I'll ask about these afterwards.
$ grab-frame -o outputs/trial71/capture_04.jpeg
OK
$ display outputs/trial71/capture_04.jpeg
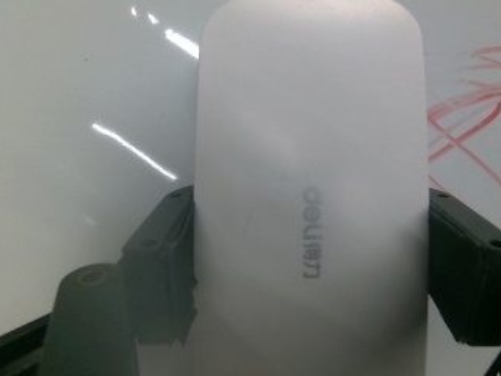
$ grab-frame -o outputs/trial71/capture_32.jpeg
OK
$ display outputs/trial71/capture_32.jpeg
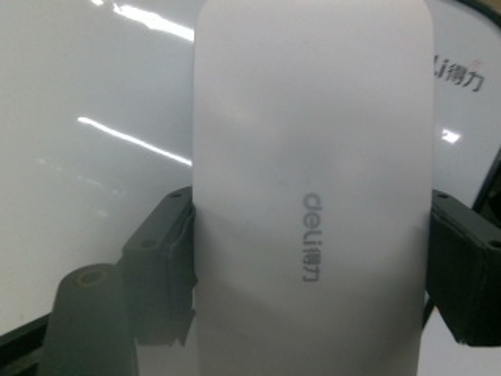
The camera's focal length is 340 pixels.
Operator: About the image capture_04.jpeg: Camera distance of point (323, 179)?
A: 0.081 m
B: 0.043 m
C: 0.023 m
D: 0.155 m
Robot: A: 0.081 m
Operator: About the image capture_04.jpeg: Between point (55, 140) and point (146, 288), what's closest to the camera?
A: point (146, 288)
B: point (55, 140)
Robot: A: point (146, 288)
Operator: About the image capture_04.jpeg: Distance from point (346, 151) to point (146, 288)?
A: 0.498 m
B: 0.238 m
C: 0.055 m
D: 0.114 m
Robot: C: 0.055 m
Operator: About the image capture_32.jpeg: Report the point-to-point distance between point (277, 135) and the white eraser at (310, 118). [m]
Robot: 0.009 m.
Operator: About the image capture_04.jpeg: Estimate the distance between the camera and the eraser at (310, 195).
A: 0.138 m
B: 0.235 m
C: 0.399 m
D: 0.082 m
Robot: D: 0.082 m
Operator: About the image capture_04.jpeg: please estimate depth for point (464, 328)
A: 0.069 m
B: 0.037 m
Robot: A: 0.069 m
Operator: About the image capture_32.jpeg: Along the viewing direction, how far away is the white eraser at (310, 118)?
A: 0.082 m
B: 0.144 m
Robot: A: 0.082 m
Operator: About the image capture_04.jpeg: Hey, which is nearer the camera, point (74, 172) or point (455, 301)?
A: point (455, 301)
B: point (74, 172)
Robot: A: point (455, 301)
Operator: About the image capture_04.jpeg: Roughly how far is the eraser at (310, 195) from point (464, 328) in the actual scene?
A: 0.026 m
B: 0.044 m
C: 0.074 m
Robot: B: 0.044 m
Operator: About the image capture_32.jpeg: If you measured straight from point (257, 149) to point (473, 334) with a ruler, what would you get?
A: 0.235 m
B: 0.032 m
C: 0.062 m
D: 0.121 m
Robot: C: 0.062 m
